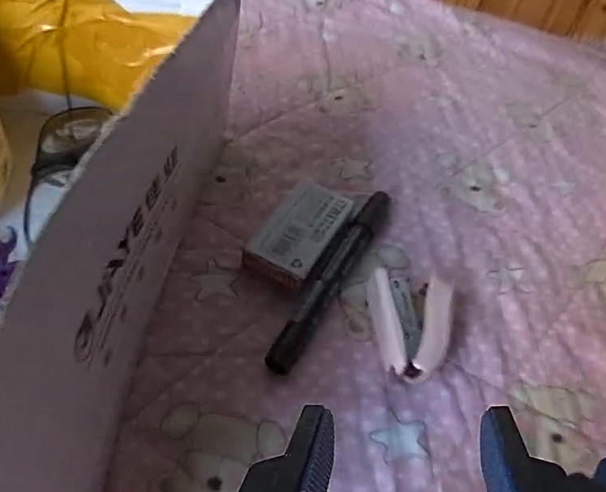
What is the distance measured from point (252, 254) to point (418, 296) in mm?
94

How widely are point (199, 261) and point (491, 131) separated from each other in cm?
26.5

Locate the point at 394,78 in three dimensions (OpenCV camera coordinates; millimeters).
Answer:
(76, -150, 419)

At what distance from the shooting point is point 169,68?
0.611ft

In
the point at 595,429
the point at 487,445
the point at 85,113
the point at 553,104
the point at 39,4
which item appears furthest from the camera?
the point at 553,104

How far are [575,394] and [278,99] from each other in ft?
0.975

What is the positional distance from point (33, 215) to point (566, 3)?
0.630 meters

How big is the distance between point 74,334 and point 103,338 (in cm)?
2.9

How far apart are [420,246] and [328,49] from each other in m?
0.235

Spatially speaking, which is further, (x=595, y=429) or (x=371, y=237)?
(x=371, y=237)

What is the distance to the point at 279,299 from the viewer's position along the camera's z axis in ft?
0.872

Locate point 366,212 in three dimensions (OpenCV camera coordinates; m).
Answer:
(0.038, -0.020, 0.297)

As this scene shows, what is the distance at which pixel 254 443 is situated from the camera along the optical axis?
8.48 inches

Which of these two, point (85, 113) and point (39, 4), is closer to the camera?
point (39, 4)

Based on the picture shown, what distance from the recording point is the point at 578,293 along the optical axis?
0.291m

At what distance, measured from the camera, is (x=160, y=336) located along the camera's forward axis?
0.245 metres

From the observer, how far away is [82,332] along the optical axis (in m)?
0.158

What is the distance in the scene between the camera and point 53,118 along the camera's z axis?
31.4 centimetres

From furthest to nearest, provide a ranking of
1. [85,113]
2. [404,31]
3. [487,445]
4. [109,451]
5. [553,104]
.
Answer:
[404,31] > [553,104] > [85,113] > [109,451] > [487,445]

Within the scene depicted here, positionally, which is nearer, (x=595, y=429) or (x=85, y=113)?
(x=595, y=429)

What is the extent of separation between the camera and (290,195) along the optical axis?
0.965ft

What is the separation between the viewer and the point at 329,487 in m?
0.205

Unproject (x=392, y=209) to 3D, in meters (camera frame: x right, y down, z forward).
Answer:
(0.057, -0.024, 0.317)
